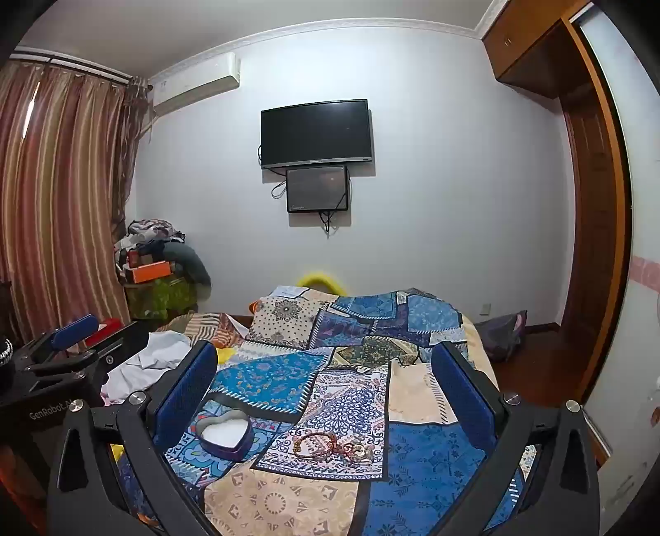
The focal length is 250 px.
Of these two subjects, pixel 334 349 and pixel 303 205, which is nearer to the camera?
pixel 334 349

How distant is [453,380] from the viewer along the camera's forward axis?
9.1 centimetres

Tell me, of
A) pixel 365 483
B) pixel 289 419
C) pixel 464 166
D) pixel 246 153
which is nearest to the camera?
pixel 365 483

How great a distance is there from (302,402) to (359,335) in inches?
17.41

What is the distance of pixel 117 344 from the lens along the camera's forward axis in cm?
10.7

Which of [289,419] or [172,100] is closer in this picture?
[289,419]

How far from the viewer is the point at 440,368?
10.4cm

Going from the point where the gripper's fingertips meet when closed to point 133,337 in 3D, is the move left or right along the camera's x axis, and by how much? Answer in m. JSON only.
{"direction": "left", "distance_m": 0.117}

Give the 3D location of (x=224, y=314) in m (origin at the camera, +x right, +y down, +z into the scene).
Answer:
(-0.497, 0.216, 1.228)

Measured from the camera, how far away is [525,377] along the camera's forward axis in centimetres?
114.5

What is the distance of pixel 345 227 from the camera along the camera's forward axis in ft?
5.41

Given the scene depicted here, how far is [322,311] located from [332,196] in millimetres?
877

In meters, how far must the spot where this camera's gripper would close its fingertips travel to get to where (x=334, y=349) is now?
0.59

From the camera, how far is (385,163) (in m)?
1.50

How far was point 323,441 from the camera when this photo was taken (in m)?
0.32

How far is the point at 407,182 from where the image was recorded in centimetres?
151.0

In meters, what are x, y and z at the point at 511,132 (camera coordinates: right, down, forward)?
(1.398, -1.034, 1.264)

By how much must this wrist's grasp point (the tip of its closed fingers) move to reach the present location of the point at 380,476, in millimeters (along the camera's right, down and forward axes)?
(70, 207, 97)

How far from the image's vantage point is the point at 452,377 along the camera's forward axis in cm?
9.2

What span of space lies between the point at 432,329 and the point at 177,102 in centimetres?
244.4

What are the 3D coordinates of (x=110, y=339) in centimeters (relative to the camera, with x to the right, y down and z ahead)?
(-12.3, 3.9, 10.6)

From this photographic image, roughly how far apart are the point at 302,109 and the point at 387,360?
157.7 centimetres

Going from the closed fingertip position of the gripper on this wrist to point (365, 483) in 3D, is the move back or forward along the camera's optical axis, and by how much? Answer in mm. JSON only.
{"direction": "forward", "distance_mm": 87}

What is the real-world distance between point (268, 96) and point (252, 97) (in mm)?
128

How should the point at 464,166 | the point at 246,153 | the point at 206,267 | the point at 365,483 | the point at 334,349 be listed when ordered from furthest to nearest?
the point at 206,267, the point at 246,153, the point at 464,166, the point at 334,349, the point at 365,483

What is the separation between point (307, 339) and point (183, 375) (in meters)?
0.76
